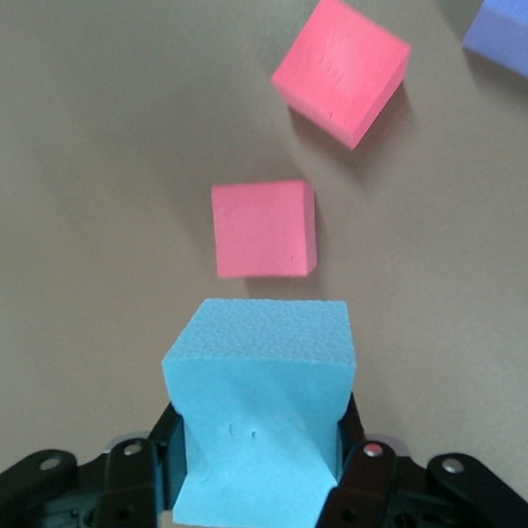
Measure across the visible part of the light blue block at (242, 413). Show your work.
Actual span ≈ 5.2 cm
Edges: (181, 413), (342, 413)
Span in pixels = 342 - 181 = 161 px
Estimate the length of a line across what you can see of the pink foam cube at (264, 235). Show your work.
Actual span ≈ 5.9 cm
Edges: (262, 183), (266, 275)
Span in pixels = √((266 - 262)² + (275 - 183)²) = 92 px
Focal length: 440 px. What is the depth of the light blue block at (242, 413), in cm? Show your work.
Distance from the camera = focal length × actual span / span in pixels = 440 × 5.2 / 161 = 14.2 cm
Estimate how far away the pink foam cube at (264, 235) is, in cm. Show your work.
Distance from the camera = focal length × actual span / span in pixels = 440 × 5.9 / 92 = 28.2 cm
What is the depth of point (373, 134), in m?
0.314
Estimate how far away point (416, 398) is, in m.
0.331
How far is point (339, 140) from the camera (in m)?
0.315
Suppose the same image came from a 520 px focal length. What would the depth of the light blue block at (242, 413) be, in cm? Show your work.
Distance from the camera = focal length × actual span / span in pixels = 520 × 5.2 / 161 = 16.8 cm
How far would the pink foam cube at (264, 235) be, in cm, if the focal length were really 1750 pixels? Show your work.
Distance from the camera = focal length × actual span / span in pixels = 1750 × 5.9 / 92 = 112.2 cm
